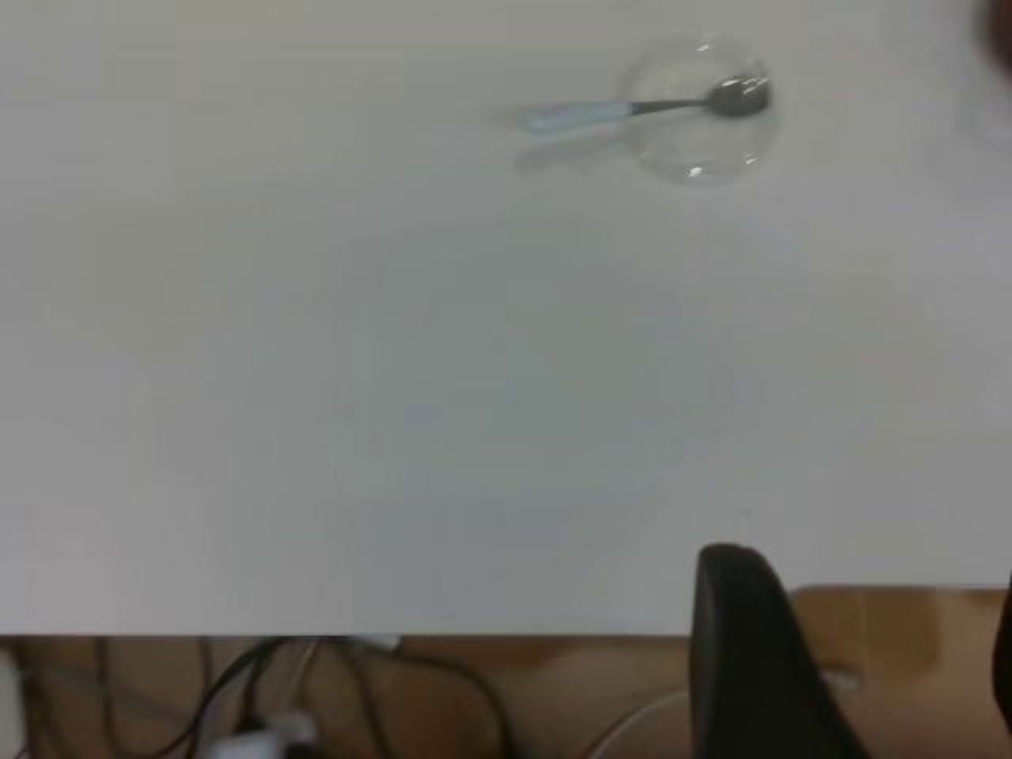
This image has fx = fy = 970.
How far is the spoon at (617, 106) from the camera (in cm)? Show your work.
True span ≈ 13.2 cm
Endpoints: (531, 114), (770, 94)
Span in pixels = √((770 − 531)² + (114 − 94)²) = 240 px
Depth = focal length × true span / span in pixels = 970 × 13.2 / 240 = 53.4 cm
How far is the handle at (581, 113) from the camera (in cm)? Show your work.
True span ≈ 5.8 cm
Endpoints: (526, 123), (629, 106)
Span in pixels = √((629 − 526)² + (123 − 106)²) = 104 px
Depth = focal length × true span / span in pixels = 970 × 5.8 / 104 = 54.1 cm
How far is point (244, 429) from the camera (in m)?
0.50
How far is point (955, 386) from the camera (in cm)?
49.9
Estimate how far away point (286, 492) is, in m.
0.49
